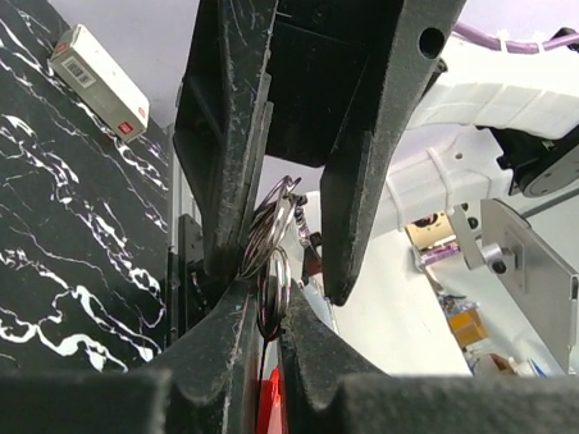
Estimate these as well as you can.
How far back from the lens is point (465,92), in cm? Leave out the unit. 34.0
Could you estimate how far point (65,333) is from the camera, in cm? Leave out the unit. 34.0
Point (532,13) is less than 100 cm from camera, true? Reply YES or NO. YES.
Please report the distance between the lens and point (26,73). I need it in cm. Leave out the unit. 43.7
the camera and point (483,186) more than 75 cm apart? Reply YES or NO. NO.
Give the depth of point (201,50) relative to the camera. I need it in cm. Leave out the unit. 16.4
